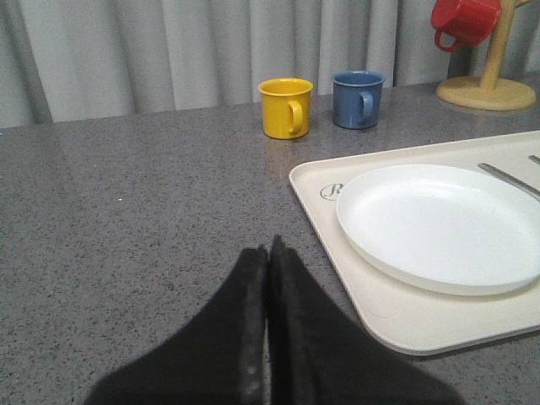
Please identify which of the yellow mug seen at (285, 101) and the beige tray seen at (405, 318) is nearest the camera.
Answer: the beige tray
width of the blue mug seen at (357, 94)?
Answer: around 0.067 meters
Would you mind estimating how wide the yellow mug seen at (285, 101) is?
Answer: around 0.066 meters
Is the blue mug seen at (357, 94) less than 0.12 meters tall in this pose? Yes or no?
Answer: yes
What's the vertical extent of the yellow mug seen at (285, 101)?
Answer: around 0.069 meters
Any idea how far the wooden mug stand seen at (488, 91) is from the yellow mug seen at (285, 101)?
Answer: around 0.381 meters
